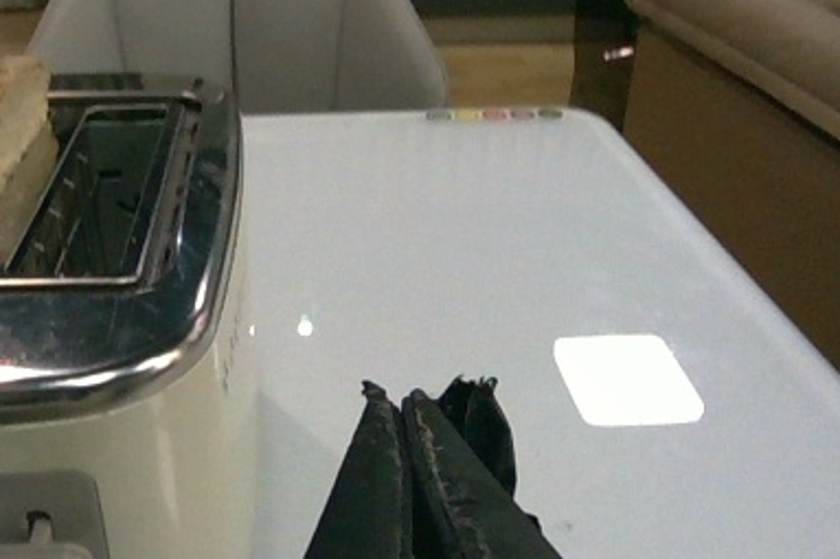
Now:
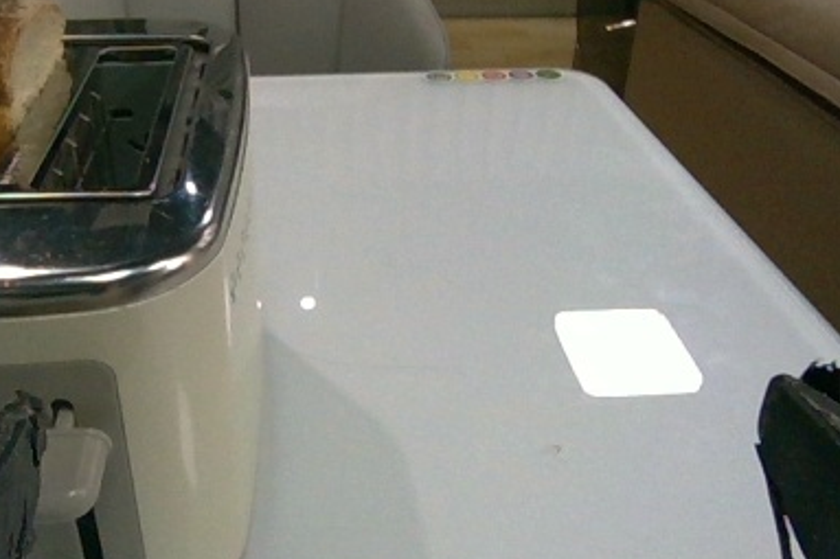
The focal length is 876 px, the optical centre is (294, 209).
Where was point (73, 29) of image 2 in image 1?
[59, 84]
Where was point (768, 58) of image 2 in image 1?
[770, 91]
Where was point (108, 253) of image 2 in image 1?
[90, 352]
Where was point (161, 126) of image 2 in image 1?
[150, 193]
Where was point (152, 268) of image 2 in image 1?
[138, 369]
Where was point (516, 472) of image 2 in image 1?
hidden
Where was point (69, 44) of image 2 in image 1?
[54, 103]
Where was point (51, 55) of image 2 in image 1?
[35, 115]
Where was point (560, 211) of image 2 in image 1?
[565, 260]
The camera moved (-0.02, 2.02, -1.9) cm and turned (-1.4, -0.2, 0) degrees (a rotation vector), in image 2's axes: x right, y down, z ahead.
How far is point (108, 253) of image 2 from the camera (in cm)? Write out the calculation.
Same point in image 1: (90, 352)
Lens distortion: small
With the camera's turn undone = (90, 352) rotated by (1.4, 0.2, 0) degrees = (94, 330)
Disparity in y = 330 - 253 = 77 px
Pixels from centre = 330 - 209 = 121 px
Depth = (focal length * move down - pixels from centre * move ahead) / disparity = (876 * 2.02 - 121 * (-1.9)) / 77 = (1769.52 - (-229.9)) / 77 = 1999.42 / 77 = 26.0 cm
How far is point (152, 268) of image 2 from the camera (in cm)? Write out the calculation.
Same point in image 1: (138, 369)
Lens distortion: small
With the camera's turn undone = (138, 369) rotated by (1.4, 0.2, 0) degrees = (142, 347)
Disparity in y = 347 - 268 = 79 px
Pixels from centre = 347 - 209 = 138 px
Depth = (focal length * move down - pixels from centre * move ahead) / disparity = (876 * 2.02 - 138 * (-1.9)) / 79 = (1769.52 - (-262.2)) / 79 = 2031.72 / 79 = 25.7 cm
